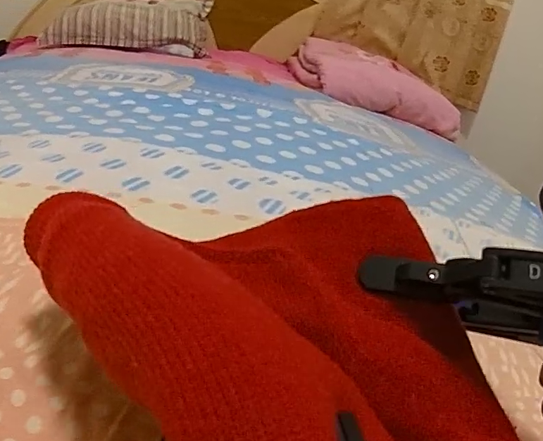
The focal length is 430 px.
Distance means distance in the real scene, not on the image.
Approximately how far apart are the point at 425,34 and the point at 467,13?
25.4 cm

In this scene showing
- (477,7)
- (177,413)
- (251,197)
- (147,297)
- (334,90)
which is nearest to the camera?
(177,413)

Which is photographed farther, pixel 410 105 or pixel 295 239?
pixel 410 105

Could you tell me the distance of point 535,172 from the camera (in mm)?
2053

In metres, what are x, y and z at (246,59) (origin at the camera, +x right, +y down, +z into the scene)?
(-0.086, -0.603, 1.509)

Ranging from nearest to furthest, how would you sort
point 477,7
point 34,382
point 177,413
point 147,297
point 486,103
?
point 177,413, point 147,297, point 34,382, point 477,7, point 486,103

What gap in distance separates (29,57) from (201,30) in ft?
2.079

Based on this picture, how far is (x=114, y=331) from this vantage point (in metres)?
0.116

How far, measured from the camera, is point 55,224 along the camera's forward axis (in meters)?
0.171

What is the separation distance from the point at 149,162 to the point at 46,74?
61.6 cm

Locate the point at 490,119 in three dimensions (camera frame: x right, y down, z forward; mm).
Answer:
(1075, -550, 1907)

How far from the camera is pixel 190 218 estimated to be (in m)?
0.395

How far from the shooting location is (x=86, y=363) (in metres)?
0.216

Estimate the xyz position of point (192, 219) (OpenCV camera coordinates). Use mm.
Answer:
(-73, -2, 393)

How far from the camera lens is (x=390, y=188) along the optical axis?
2.175ft

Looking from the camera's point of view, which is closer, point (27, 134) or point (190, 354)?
point (190, 354)

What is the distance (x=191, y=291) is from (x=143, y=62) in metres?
1.201

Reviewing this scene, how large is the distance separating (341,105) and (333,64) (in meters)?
0.213

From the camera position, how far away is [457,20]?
5.402ft

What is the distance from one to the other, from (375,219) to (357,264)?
0.032 m

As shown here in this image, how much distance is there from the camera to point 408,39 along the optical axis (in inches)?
65.68

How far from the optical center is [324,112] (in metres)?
1.043

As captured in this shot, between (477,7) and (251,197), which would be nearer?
(251,197)
